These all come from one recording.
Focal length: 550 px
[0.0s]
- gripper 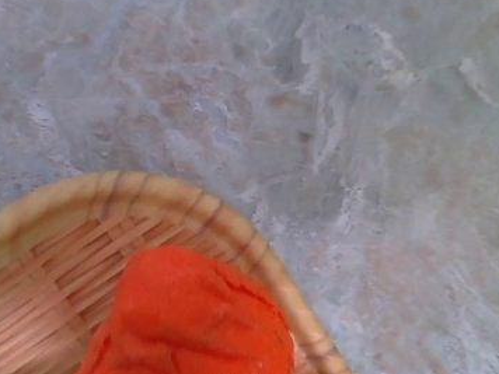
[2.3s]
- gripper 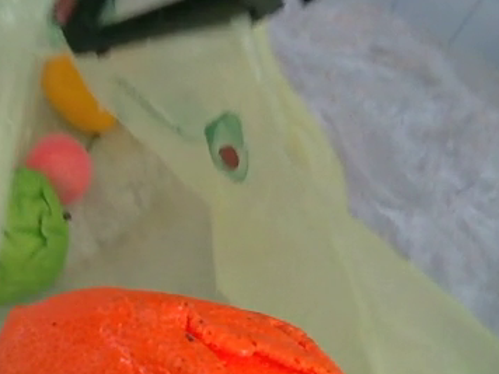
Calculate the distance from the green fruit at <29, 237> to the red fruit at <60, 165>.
6.7 cm
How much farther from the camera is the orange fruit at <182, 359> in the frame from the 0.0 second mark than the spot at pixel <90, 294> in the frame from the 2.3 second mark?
4.7 cm
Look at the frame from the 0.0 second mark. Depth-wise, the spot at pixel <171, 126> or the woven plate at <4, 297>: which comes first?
the woven plate at <4, 297>
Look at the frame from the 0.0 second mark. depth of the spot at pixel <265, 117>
21.6 cm
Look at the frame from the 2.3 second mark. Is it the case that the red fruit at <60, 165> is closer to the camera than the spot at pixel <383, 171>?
yes
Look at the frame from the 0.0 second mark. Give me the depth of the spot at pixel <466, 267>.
23.1 cm
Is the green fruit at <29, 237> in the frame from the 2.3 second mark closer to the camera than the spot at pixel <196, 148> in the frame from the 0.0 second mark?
no
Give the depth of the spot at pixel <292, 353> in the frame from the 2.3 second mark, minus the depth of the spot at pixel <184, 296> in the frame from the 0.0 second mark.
-5.0 cm
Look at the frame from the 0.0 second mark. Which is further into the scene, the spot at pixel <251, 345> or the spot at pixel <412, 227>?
the spot at pixel <412, 227>
